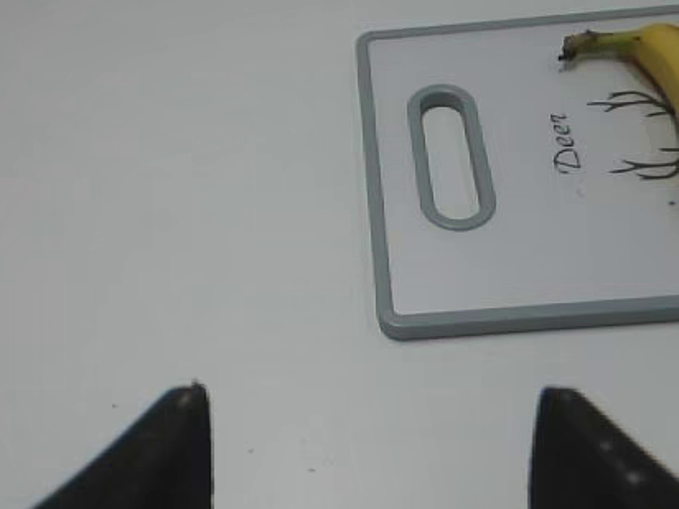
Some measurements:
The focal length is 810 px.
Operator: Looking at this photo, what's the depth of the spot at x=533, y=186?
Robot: 17.2 inches
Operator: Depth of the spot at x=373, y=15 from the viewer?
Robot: 21.6 inches
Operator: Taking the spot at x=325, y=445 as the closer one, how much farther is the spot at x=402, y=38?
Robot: 6.5 inches
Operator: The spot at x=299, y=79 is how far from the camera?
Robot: 20.3 inches
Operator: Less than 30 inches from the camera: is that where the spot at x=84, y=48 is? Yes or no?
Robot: Yes
